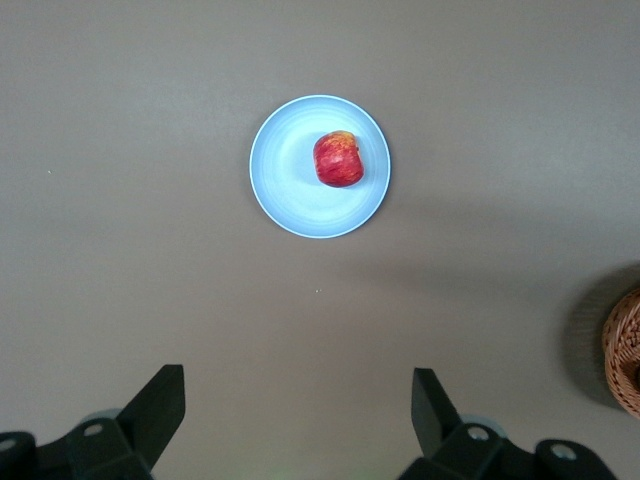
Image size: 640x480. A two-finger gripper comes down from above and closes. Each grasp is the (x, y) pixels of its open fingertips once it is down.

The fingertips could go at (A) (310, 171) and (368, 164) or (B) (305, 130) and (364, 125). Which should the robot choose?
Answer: A

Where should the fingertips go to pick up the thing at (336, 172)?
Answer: [[307, 168], [366, 151]]

